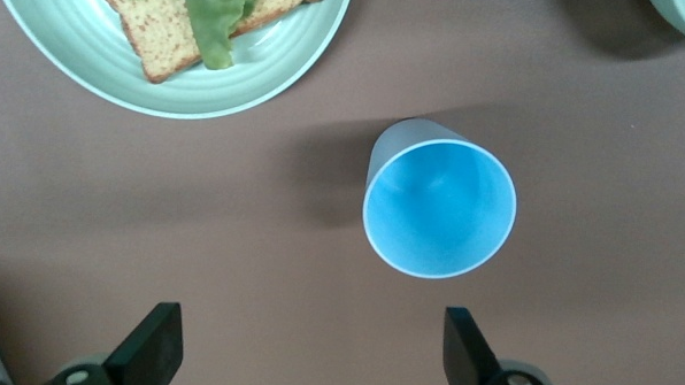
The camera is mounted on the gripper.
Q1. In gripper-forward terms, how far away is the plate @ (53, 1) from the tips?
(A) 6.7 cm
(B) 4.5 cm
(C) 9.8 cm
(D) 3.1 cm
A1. (C) 9.8 cm

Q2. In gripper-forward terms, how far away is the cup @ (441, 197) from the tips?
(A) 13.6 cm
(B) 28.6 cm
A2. (A) 13.6 cm

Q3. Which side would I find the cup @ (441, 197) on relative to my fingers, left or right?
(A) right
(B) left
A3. (A) right

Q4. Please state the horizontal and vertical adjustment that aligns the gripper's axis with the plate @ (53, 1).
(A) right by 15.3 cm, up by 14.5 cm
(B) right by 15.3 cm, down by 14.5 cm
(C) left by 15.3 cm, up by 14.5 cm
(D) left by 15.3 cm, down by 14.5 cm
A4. (C) left by 15.3 cm, up by 14.5 cm

